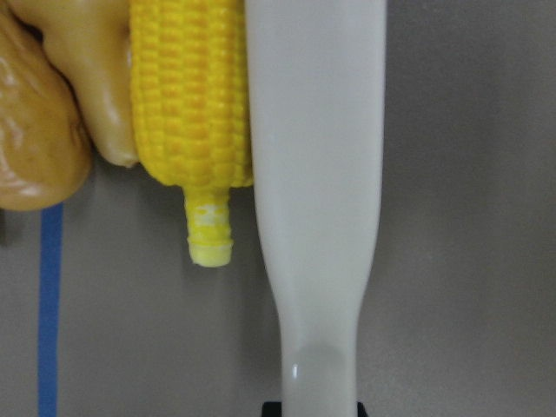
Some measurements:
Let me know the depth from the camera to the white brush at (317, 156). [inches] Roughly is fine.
Around 5 in
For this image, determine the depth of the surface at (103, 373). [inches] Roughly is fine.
Around 8 in
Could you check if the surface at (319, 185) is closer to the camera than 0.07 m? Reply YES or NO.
NO
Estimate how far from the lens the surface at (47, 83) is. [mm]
Around 145 mm
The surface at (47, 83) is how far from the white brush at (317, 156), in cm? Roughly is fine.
Around 10 cm
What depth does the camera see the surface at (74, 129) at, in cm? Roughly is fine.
Around 15 cm
